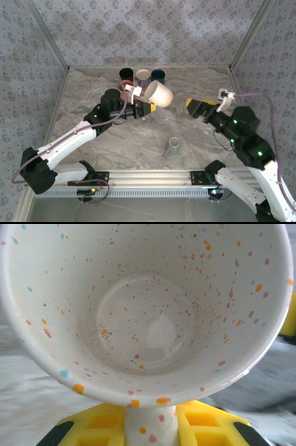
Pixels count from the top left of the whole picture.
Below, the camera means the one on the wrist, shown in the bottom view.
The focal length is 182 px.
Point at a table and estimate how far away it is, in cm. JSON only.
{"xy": [28, 409], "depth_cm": 29.5}
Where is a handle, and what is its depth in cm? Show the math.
Pixel: (149, 419)
Opposite edges: (124, 426), (177, 426)
Size in pixels = 177 − 124 = 53 px
Actual size ≈ 1.7 cm
Depth = focal length × actual size / size in pixels = 182 × 1.7 / 53 = 5.8 cm
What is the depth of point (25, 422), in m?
0.284
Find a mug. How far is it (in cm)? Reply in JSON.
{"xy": [148, 326], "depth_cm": 13.8}
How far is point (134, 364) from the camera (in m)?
0.130
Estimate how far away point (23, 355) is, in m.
0.334
